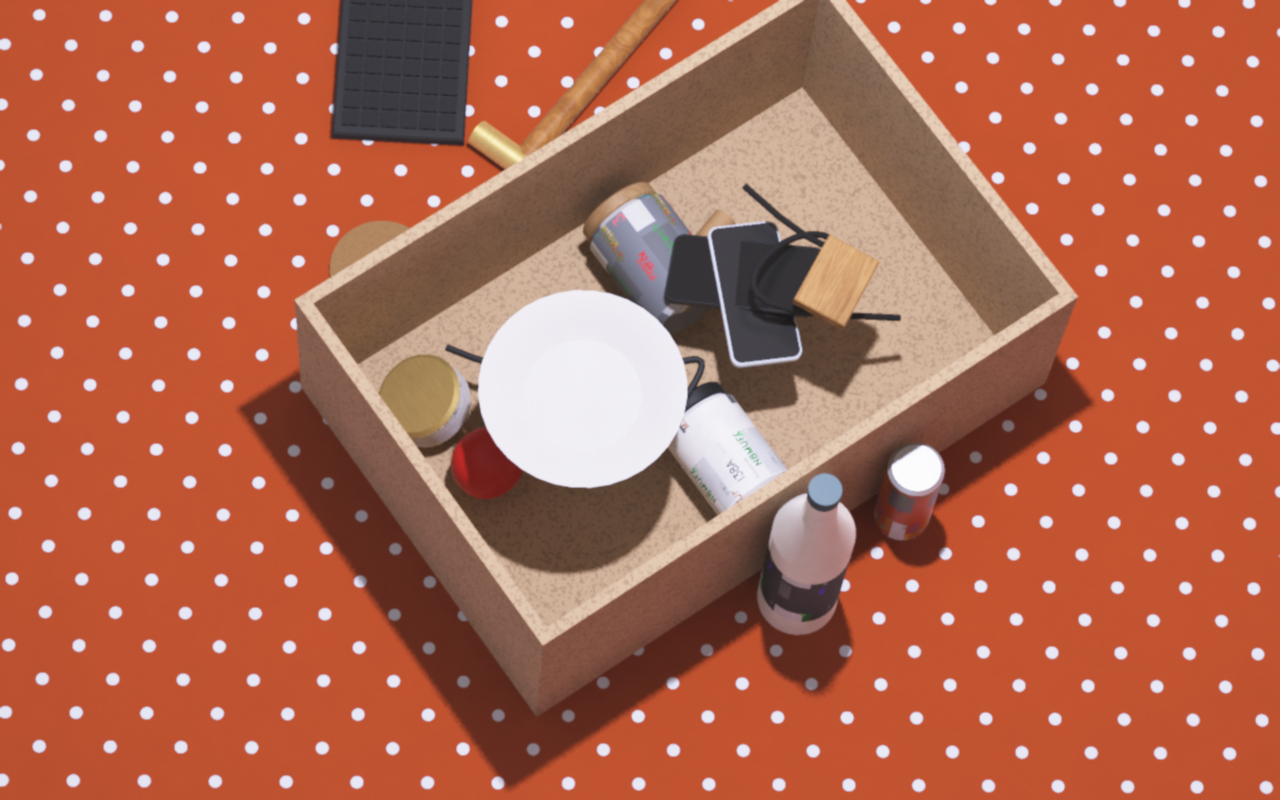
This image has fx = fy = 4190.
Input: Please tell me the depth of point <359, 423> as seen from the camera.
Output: 12.8 feet
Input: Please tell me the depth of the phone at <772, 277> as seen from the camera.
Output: 13.0 feet
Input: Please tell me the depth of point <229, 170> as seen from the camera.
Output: 13.5 feet
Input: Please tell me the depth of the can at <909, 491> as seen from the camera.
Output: 12.8 feet
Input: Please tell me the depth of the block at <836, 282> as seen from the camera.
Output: 12.9 feet
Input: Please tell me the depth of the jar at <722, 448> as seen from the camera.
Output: 13.0 feet
